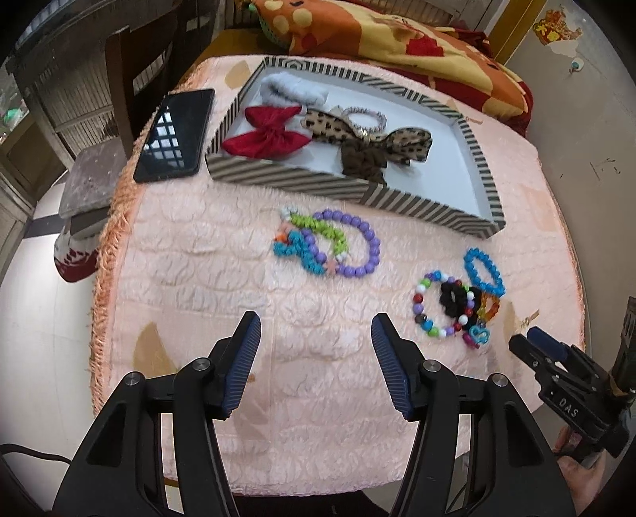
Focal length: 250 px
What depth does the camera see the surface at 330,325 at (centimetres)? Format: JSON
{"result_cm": 18.8}
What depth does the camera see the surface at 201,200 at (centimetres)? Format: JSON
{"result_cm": 19.9}
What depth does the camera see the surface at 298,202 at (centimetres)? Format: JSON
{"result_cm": 22.0}
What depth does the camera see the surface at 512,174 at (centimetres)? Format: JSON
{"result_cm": 34.2}
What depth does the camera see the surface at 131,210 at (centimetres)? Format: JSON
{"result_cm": 18.5}
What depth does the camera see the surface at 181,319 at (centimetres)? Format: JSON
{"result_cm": 16.6}
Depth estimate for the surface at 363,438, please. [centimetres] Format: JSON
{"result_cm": 16.0}
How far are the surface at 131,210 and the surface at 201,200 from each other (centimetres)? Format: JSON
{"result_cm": 7.7}
